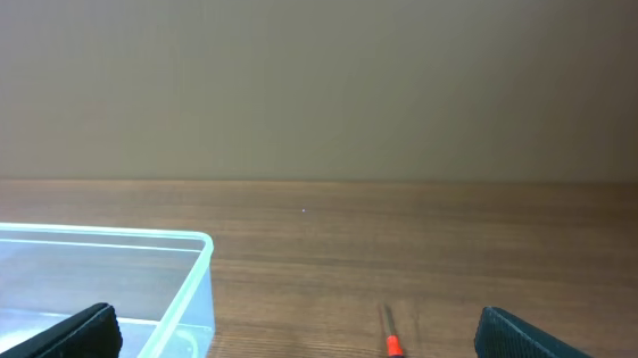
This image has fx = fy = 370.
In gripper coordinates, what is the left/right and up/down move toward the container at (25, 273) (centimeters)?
left: 27, down: 16
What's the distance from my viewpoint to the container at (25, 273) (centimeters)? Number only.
36
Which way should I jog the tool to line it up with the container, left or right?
left
